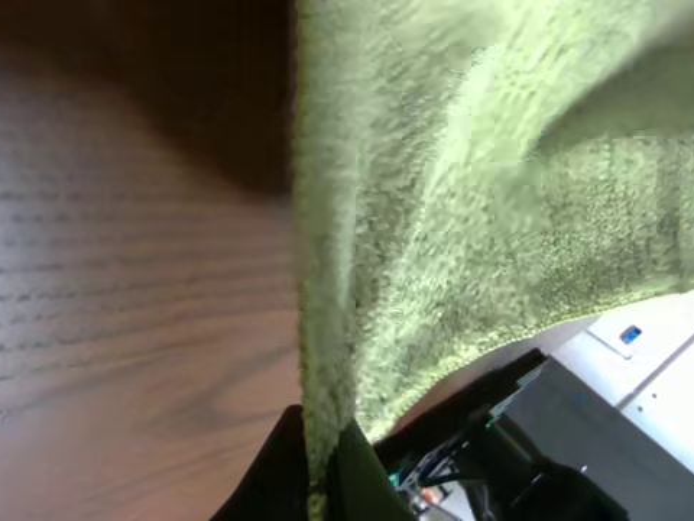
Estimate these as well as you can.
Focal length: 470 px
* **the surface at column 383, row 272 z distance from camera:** 155 mm.
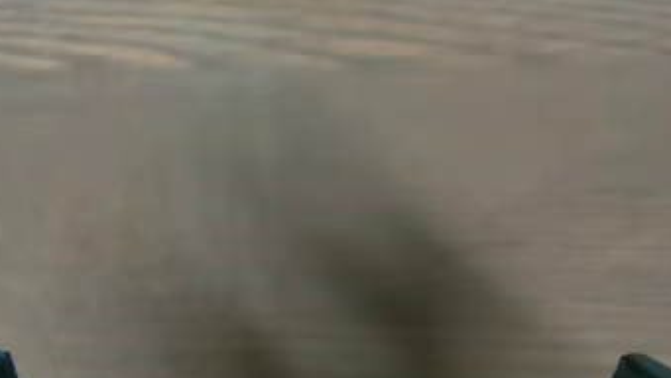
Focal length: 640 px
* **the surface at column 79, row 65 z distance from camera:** 300 mm.
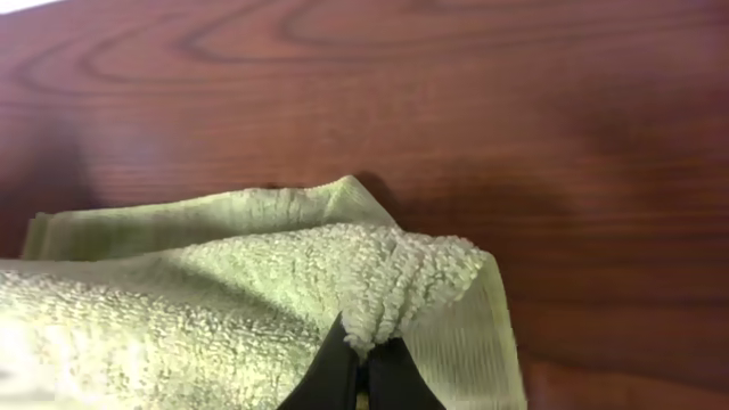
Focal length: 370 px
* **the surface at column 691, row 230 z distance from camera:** 158 mm.
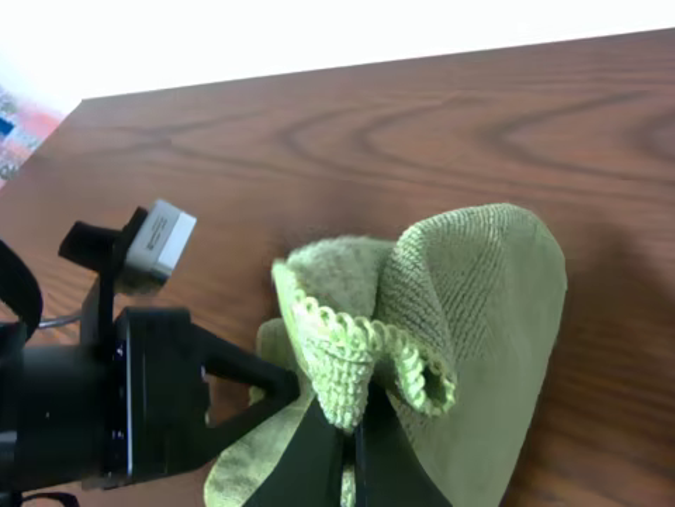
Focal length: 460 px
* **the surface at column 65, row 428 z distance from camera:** 173 mm.
